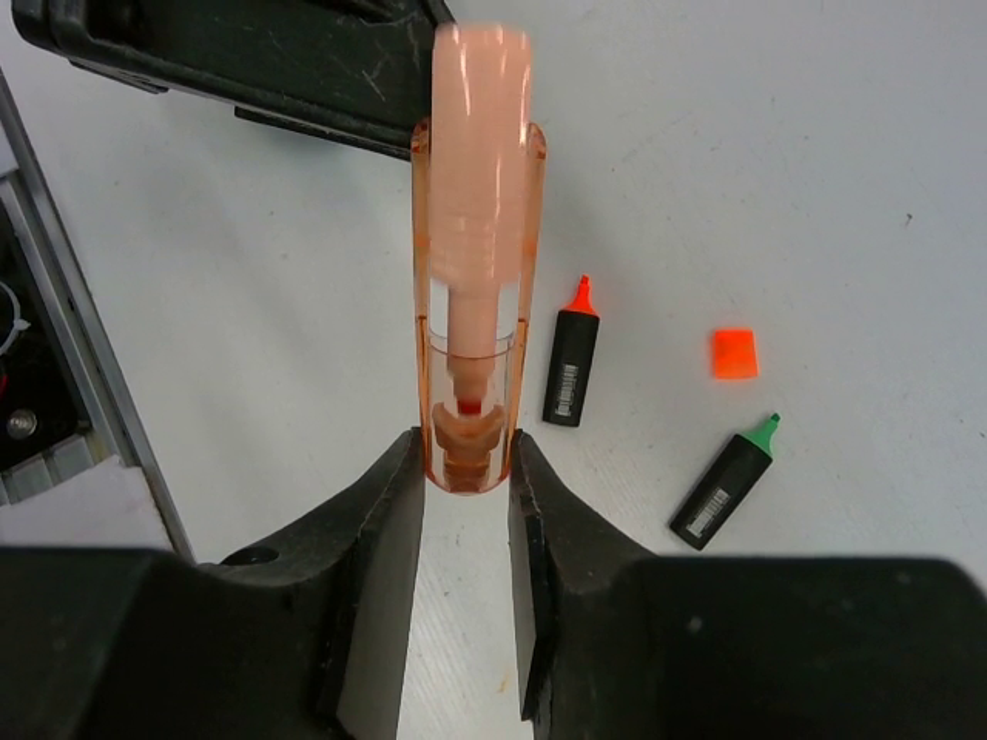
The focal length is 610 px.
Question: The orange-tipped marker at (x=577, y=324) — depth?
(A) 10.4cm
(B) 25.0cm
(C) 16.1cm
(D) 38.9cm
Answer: (D)

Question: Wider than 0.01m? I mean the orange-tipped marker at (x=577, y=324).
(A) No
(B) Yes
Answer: (B)

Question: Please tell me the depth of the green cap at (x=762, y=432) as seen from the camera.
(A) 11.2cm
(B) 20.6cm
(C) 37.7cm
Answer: (C)

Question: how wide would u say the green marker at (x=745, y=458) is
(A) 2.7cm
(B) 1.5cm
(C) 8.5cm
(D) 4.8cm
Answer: (A)

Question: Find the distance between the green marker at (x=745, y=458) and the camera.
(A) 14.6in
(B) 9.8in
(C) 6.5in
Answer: (A)

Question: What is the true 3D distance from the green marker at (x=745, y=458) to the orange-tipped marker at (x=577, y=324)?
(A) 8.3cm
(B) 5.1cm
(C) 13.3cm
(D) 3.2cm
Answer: (C)

